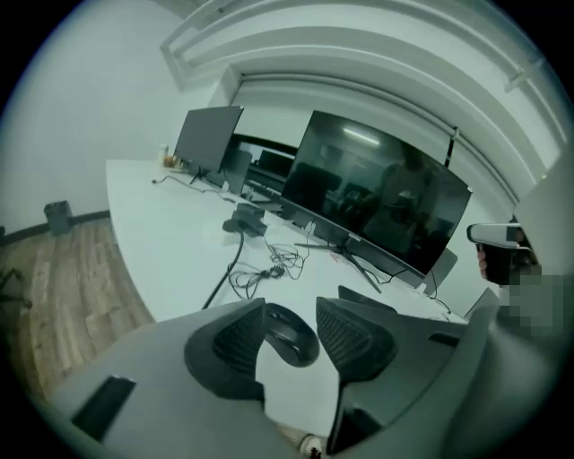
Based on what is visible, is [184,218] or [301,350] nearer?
[301,350]

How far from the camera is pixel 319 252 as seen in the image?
1.622 ft

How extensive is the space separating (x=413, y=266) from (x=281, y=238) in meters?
0.485

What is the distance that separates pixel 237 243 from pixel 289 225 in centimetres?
33.1

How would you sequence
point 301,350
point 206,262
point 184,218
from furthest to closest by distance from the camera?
point 184,218, point 206,262, point 301,350

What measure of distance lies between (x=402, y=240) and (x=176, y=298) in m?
0.588

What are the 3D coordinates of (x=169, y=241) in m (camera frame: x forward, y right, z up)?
(0.243, -0.262, -0.024)

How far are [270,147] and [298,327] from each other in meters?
1.114

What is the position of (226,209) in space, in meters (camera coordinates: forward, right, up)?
(0.525, -0.255, 0.088)

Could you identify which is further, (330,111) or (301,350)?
(330,111)

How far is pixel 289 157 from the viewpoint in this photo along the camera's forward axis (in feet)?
2.998

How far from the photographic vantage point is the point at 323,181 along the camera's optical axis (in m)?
0.440

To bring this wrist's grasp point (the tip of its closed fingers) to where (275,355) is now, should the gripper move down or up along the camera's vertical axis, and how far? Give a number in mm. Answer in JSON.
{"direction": "down", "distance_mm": 107}

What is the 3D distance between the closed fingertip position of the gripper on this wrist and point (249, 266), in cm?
20.5

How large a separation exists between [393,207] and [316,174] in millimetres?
278

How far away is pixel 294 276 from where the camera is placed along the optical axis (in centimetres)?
31.8

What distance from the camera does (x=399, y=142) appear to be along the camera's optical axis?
31.0 centimetres

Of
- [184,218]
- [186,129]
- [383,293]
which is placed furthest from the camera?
[186,129]

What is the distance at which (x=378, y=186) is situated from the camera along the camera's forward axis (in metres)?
0.373

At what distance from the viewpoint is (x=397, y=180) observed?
1.122 ft

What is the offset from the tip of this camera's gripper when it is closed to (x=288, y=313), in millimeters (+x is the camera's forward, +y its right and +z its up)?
(52, -8, -55)

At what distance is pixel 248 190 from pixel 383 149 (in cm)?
100.2

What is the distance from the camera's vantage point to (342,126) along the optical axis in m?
0.370

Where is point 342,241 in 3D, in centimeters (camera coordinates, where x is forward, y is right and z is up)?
(56.8, 23.4, -4.7)

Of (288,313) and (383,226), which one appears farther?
(383,226)

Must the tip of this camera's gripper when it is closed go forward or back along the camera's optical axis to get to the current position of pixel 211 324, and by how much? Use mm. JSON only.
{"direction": "back", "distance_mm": 51}

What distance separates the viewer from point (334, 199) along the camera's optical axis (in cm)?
43.9
